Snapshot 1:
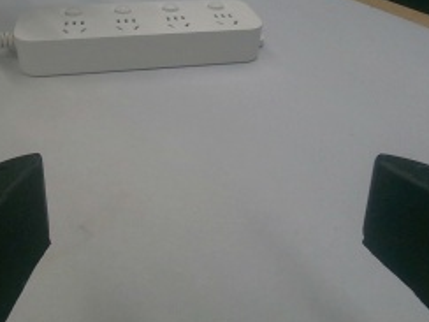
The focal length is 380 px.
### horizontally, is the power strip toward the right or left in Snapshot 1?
left

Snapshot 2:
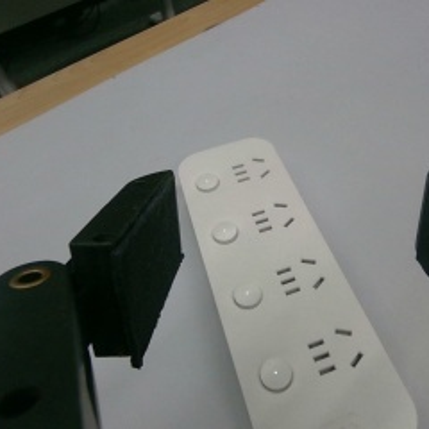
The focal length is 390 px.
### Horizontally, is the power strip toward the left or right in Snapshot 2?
right

